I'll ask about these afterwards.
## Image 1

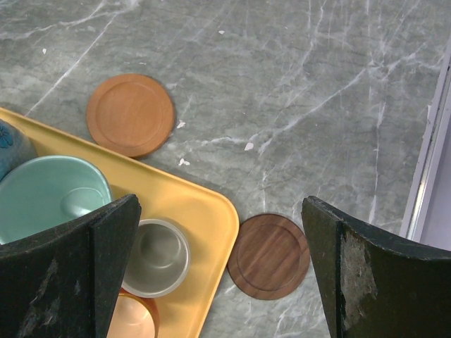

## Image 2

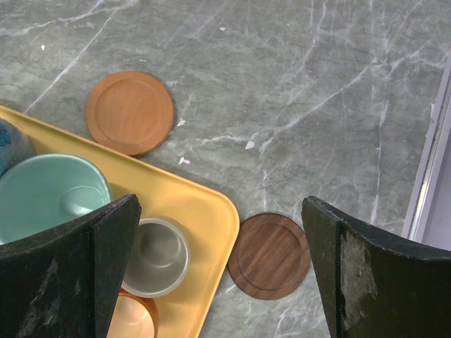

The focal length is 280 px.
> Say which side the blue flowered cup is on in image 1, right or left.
left
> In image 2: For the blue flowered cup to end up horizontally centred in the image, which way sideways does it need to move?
right
